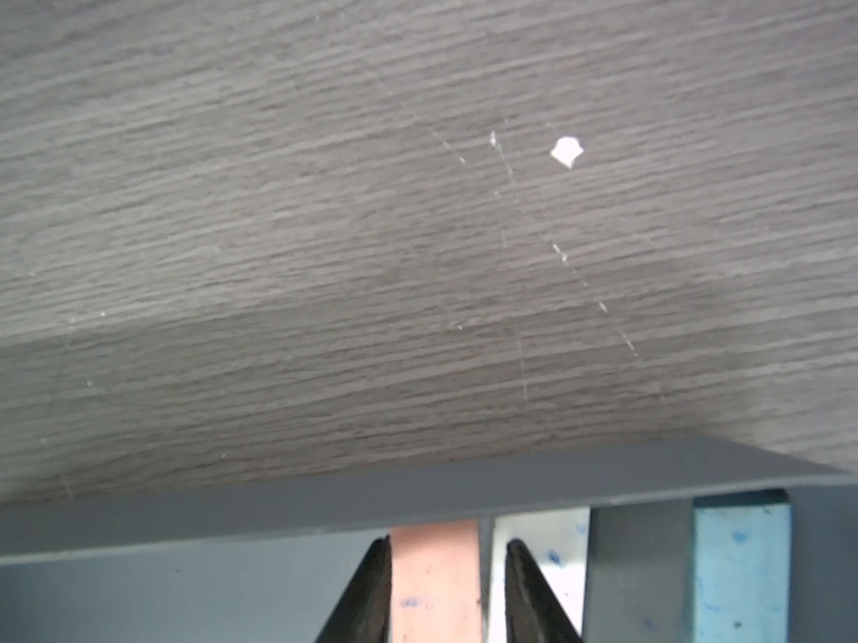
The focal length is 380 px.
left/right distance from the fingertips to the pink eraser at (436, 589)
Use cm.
0.7 centimetres to the left

